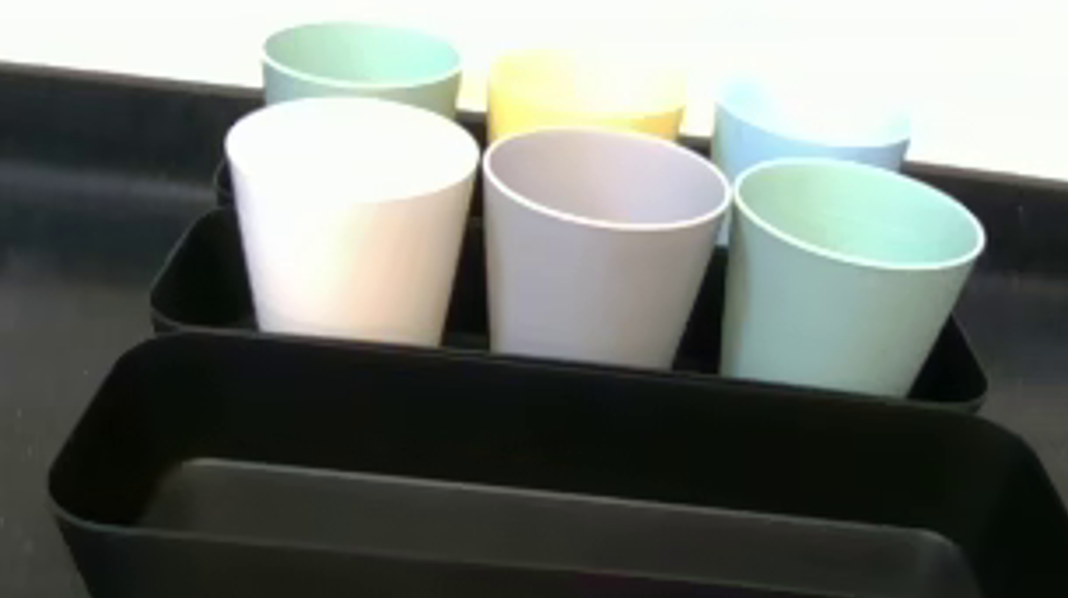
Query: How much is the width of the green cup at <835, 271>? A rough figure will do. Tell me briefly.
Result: Approximately 7 centimetres.
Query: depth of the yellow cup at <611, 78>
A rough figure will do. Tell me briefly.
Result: Roughly 43 centimetres from the viewpoint.
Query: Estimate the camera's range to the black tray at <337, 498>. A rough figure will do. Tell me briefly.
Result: Somewhere near 34 centimetres.
